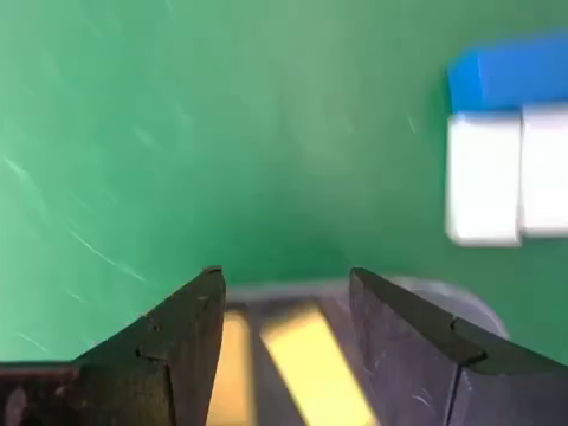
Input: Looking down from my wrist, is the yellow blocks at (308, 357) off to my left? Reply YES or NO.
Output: NO.
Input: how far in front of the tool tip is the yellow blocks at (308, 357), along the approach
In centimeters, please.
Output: About 5.2 cm.
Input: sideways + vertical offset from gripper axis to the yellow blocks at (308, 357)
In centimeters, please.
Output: Right 1.6 cm and down 7.0 cm.
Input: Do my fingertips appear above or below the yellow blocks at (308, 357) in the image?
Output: Above.
